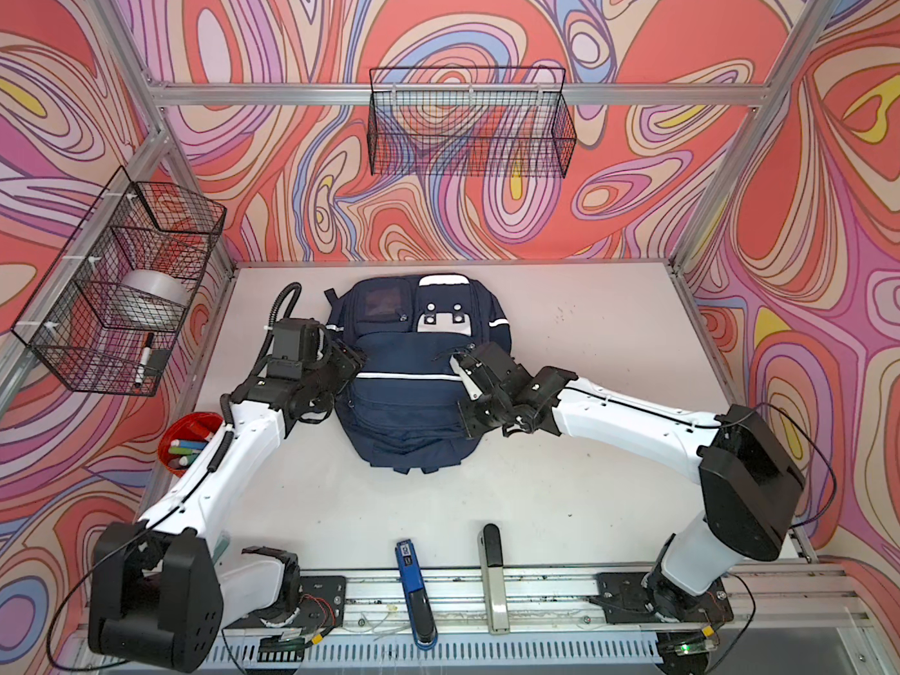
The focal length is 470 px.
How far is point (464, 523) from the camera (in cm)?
82.8
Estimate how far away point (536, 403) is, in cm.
60.5
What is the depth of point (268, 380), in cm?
60.6
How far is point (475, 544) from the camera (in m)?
0.80
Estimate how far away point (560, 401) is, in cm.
58.9
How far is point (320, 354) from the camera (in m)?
0.77
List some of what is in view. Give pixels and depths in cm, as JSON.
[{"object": "black beige stapler", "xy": [490, 536], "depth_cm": 76.2}, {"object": "blue stapler", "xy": [411, 577], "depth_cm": 74.0}]
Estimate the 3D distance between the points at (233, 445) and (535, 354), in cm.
70.2
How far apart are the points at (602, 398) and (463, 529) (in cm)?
40.8
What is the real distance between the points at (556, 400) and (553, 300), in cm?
57.1
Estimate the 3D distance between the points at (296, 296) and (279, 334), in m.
0.10
